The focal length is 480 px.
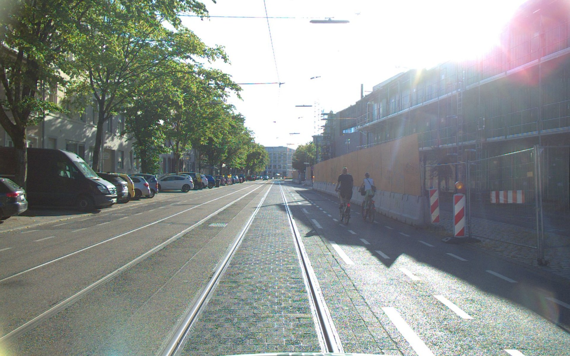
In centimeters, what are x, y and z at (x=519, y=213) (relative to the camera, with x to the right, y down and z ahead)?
(863, 137, 1800)

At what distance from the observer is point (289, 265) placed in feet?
27.0

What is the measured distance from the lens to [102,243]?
10505 mm

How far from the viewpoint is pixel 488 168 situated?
2622cm

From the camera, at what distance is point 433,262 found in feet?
28.7

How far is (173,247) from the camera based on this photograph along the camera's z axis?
1007 centimetres

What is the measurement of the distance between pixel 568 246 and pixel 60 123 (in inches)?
1204

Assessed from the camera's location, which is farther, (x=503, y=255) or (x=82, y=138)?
(x=82, y=138)

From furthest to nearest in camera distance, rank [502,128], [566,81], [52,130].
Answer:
[52,130] > [502,128] > [566,81]

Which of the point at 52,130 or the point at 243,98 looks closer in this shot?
the point at 243,98

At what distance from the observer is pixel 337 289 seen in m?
6.60

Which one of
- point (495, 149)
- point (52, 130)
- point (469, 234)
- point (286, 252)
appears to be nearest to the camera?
point (286, 252)

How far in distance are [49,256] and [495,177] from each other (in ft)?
74.3

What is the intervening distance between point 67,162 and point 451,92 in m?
22.7

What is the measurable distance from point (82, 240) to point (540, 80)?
20.1 m

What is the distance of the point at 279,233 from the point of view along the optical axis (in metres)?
12.7

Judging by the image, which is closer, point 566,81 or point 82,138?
point 566,81

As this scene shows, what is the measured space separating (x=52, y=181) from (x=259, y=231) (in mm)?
11906

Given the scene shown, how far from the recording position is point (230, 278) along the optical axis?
23.2 feet

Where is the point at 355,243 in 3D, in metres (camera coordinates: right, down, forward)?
(1.53, 1.51, 11.12)

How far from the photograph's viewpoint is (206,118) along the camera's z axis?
49077mm

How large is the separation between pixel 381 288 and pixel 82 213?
15992 millimetres

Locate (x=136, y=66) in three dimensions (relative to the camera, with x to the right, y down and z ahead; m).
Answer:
(-9.61, -6.49, 30.01)
